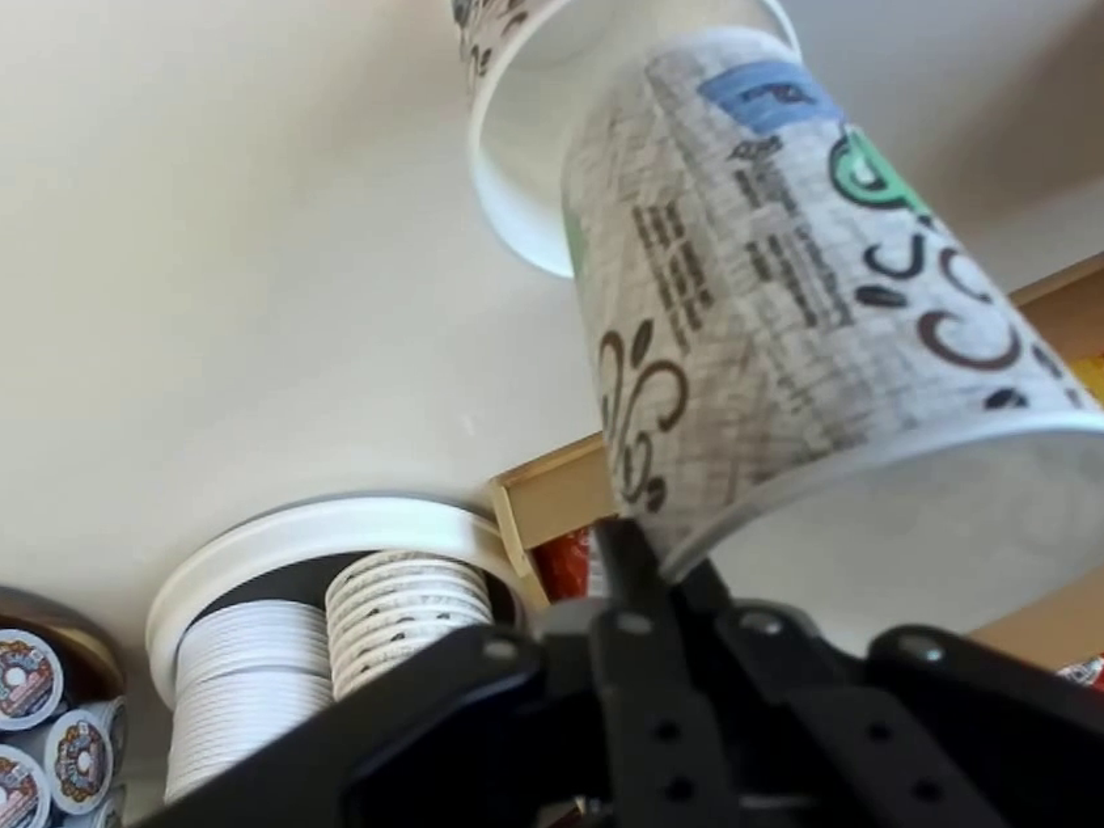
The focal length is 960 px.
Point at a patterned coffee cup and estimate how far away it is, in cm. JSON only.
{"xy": [770, 288], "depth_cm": 15.3}
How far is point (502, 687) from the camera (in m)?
0.113
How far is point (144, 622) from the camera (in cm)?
55.2
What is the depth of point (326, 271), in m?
0.396
